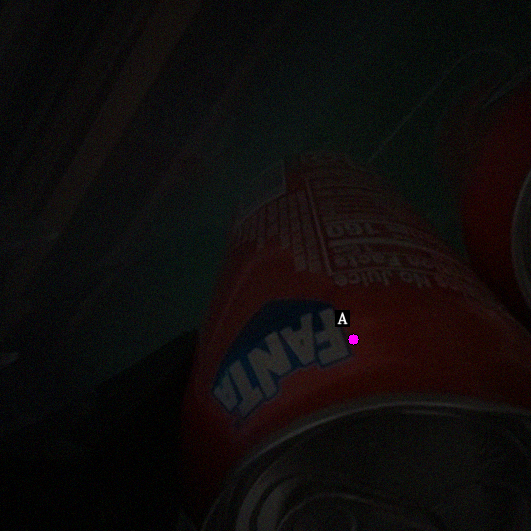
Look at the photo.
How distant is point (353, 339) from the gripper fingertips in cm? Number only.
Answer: 5.1
